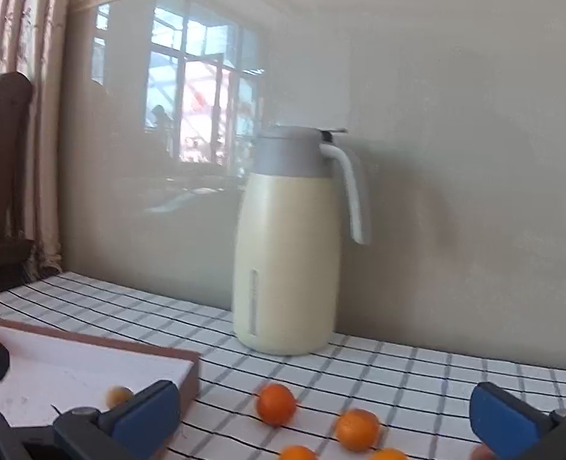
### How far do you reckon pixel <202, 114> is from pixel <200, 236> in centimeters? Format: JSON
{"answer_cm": 20.3}

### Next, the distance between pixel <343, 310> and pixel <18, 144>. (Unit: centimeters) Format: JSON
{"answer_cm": 73.0}

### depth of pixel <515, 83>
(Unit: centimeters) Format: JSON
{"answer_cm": 51.8}

